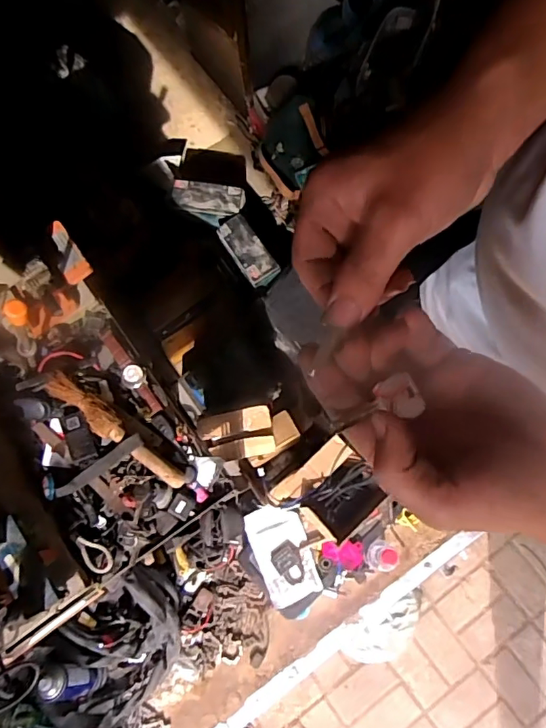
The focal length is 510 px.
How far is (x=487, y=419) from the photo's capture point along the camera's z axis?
0.837 ft

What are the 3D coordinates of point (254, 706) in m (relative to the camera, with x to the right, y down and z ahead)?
(-0.042, 0.769, 1.147)

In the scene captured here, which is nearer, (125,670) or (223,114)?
(125,670)

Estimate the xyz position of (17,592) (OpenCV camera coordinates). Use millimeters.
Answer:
(-318, 285, 637)

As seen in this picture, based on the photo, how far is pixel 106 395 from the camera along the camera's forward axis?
2.514 ft

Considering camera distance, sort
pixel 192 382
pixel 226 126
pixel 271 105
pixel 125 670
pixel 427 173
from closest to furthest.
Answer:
pixel 427 173 → pixel 192 382 → pixel 125 670 → pixel 271 105 → pixel 226 126

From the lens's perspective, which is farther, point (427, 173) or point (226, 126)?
point (226, 126)

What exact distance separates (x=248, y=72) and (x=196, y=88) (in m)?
0.253

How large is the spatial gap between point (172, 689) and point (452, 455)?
3.932 ft

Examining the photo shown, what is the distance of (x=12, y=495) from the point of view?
0.713 meters

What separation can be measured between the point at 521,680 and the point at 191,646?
0.945 metres

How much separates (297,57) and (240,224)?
49.5cm

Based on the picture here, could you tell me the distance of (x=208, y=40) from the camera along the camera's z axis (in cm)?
141.1

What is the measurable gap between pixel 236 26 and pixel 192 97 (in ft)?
1.114

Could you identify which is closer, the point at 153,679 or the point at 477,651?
the point at 153,679

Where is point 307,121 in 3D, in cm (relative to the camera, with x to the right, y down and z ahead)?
(8.6, -59.4, 125.3)

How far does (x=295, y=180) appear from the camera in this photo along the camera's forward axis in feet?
4.467

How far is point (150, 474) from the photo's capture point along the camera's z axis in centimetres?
74.1

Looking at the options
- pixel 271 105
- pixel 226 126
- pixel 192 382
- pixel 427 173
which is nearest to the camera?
pixel 427 173

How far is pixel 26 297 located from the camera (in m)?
0.749

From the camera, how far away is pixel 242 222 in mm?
1244

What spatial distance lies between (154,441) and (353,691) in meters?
1.115

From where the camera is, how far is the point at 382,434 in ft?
0.788
